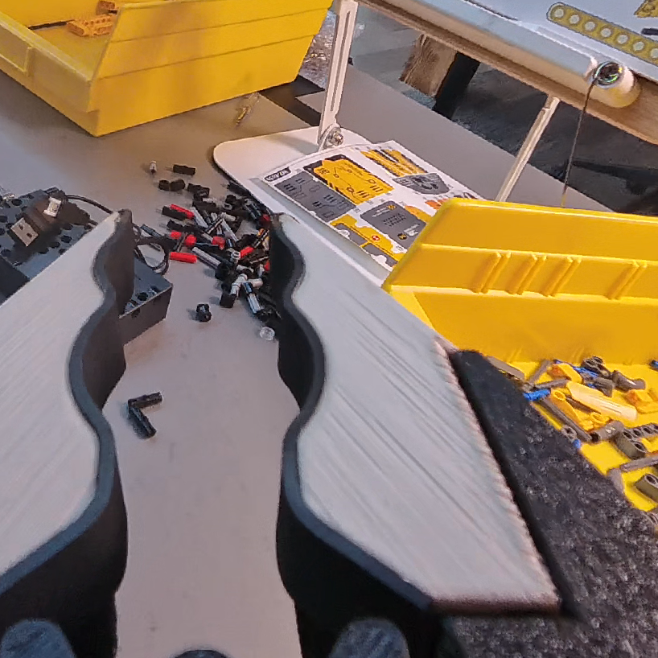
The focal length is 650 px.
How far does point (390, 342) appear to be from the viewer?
3.97 inches

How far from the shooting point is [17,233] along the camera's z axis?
296 millimetres

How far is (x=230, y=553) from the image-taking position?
26.2cm

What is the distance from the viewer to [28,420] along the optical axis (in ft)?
0.26

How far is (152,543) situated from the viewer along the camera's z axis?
25.1 centimetres

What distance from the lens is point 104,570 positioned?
0.07 m

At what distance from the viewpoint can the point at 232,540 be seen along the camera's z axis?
0.27m

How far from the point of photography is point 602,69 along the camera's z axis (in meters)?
0.34

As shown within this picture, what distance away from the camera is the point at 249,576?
0.26 metres
